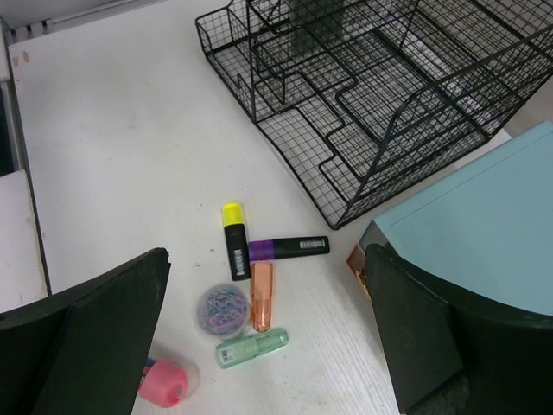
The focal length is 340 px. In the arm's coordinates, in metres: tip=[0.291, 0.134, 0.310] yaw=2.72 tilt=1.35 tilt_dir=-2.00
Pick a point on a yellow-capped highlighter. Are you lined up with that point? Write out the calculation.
Yellow-capped highlighter: at (233, 215)
Going straight down, the gripper lands at: (268, 336)
Gap right in the picture ≈ -0.048 m
Gap up in the picture ≈ 0.151 m
Picture right, in the arm's axes = (cos(yaw), sin(yaw)) = (cos(2.72), sin(2.72)) = (-0.912, 0.409)
Picture up, in the arm's axes = (-sin(yaw), cos(yaw)) = (-0.409, -0.912)
Move = gap right × picture right + gap up × picture up = -0.048 × (-0.912, 0.409) + 0.151 × (-0.409, -0.912) = (-0.018, -0.157) m
New position = tip + move = (0.291, 0.134) + (-0.018, -0.157) = (0.273, -0.023) m
Distance to move = √((-0.018)² + (-0.157)²) = 0.158 m
Lined up (within 0.02 m)? 0.158 ≥ 0.02, so no
